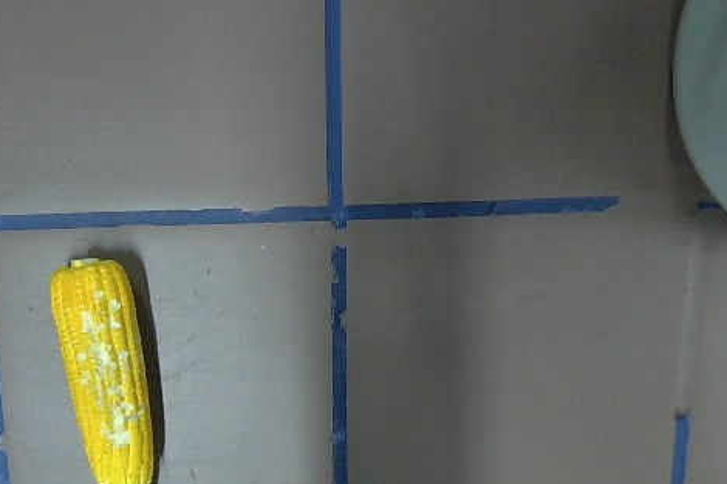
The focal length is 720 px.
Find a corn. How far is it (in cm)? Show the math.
Position in the image: (109, 395)
Endpoints: (72, 399), (147, 385)
Apparent span = √((147 − 72)² + (399 − 385)²) = 76 px
True span ≈ 4.8 cm
Depth = focal length × true span / apparent span = 720 × 4.8 / 76 = 45.5 cm
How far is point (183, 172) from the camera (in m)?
0.467
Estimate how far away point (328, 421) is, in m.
0.502
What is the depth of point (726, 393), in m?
0.494
